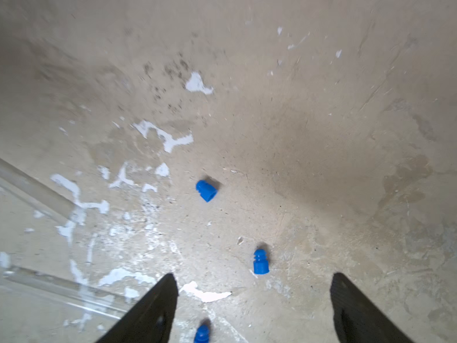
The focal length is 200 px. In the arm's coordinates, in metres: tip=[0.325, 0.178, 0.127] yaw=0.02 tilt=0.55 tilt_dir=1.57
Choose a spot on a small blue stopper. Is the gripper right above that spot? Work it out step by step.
Small blue stopper: pixel (202, 333)
Going straight down, the gripper lands at: (252, 233)
Offset right in the picture ≈ -0.050 m
Offset up in the picture ≈ -0.091 m
Picture right, in the arm's axes = (cos(yaw), sin(yaw)) = (cos(0.02), sin(0.02)) = (1.000, 0.020)
Picture up, in the arm's axes = (-sin(yaw), cos(yaw)) = (-0.020, 1.000)
Move = offset right · picture right + offset up · picture up = -0.050 · (1.000, 0.020) + (-0.091) · (-0.020, 1.000) = (-0.048, -0.092) m
New position = tip + move = (0.325, 0.178) + (-0.048, -0.092) = (0.277, 0.086) m
Length of the move = √((-0.048)² + (-0.092)²) = 0.104 m
Lined up (within 0.02 m)? 0.104 ≥ 0.02, so no
